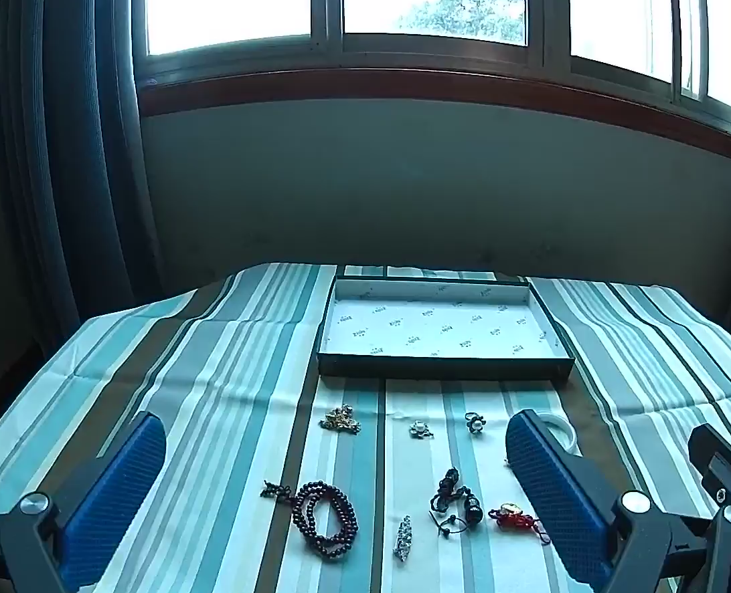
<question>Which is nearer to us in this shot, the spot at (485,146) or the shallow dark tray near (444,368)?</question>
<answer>the shallow dark tray near (444,368)</answer>
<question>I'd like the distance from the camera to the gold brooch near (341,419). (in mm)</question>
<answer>around 437 millimeters</answer>
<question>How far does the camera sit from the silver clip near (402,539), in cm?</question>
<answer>around 31.0 centimeters</answer>
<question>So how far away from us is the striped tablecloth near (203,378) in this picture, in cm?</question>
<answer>around 49.3 centimeters</answer>
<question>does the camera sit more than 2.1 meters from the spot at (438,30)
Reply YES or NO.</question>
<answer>NO</answer>
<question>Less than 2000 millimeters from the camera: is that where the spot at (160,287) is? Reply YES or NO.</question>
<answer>YES</answer>
